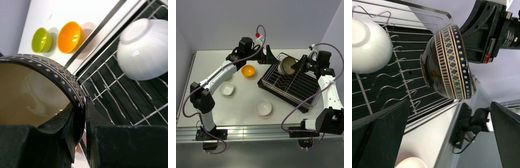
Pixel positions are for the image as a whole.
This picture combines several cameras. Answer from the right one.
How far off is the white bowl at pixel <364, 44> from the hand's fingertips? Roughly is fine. 9 inches in a straight line.
